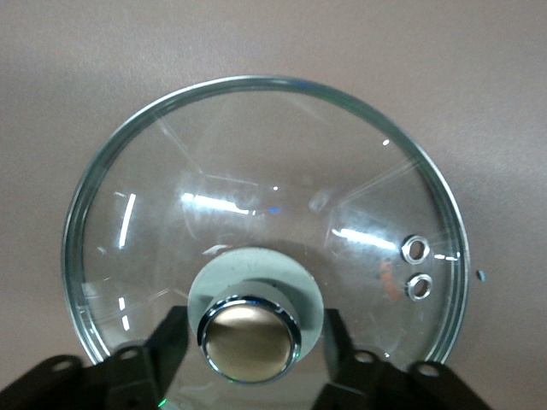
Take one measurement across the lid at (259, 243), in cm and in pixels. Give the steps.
True size ≈ 24.0 cm
Edges: (64, 243), (467, 243)
Size in pixels = 467 - 64 = 403 px
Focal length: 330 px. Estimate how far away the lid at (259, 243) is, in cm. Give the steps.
Distance from the camera = focal length × true size / size in pixels = 330 × 24.0 / 403 = 19.7 cm
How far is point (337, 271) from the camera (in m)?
0.201
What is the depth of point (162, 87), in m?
0.183
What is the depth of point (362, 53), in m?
0.175
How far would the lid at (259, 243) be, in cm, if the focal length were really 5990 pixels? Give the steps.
Distance from the camera = focal length × true size / size in pixels = 5990 × 24.0 / 403 = 356.7 cm
